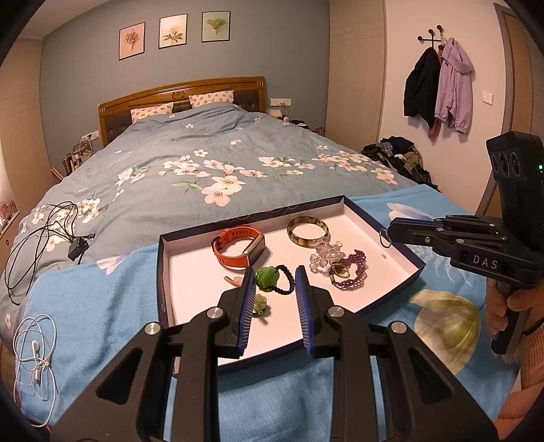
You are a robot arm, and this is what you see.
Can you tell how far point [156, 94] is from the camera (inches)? 61
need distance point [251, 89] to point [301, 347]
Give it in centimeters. 226
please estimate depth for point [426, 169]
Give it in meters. 1.37
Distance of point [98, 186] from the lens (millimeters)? 650
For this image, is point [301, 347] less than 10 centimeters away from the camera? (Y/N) N
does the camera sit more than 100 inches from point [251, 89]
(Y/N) N
